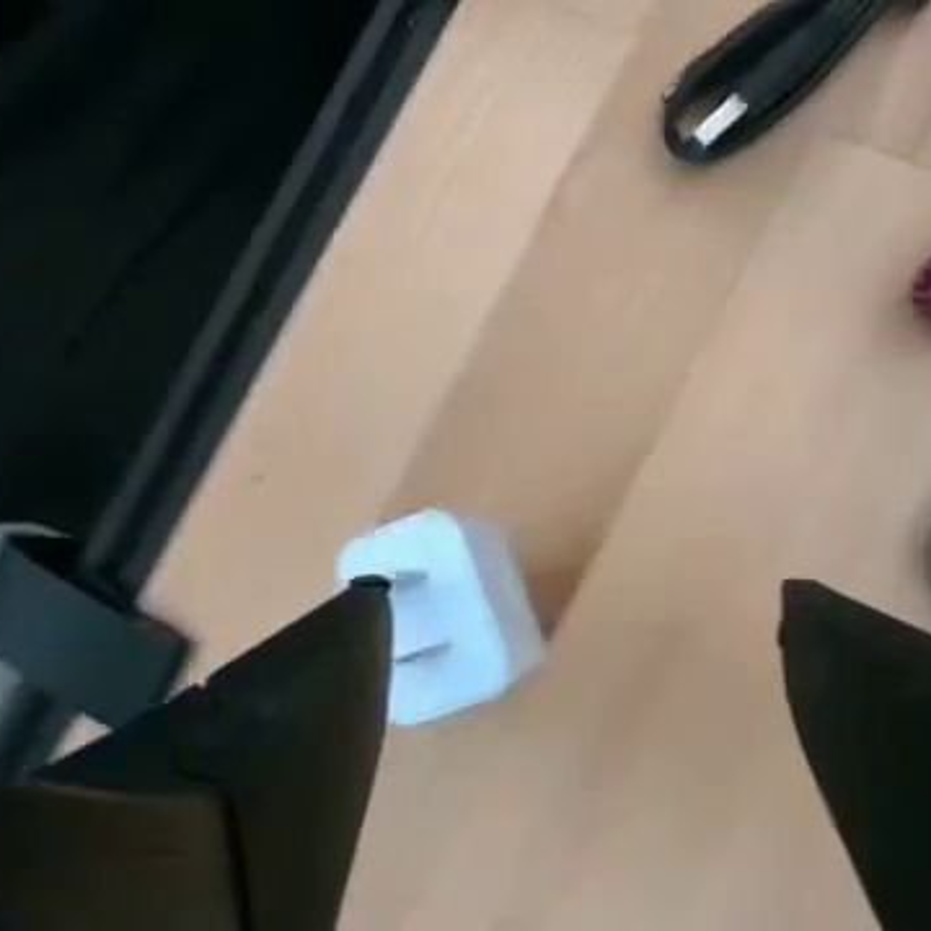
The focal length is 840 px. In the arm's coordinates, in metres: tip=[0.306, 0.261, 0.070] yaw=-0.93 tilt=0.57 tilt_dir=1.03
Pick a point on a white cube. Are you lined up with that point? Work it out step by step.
White cube: at (440, 616)
Spot straight below the gripper: (628, 610)
Gap right in the picture ≈ -0.027 m
Gap up in the picture ≈ -0.001 m
Picture right, in the arm's axes = (cos(yaw), sin(yaw)) = (cos(-0.93), sin(-0.93)) = (0.598, -0.802)
Picture up, in the arm's axes = (-sin(yaw), cos(yaw)) = (0.802, 0.598)
Move = gap right · picture right + gap up · picture up = -0.027 · (0.598, -0.802) + (-0.001) · (0.802, 0.598) = (-0.017, 0.021) m
Target = tip + move = (0.306, 0.261) + (-0.017, 0.021) = (0.289, 0.282) m
Distance to move = √((-0.017)² + 0.021²) = 0.027 m
Lined up (within 0.02 m)? 0.027 ≥ 0.02, so no
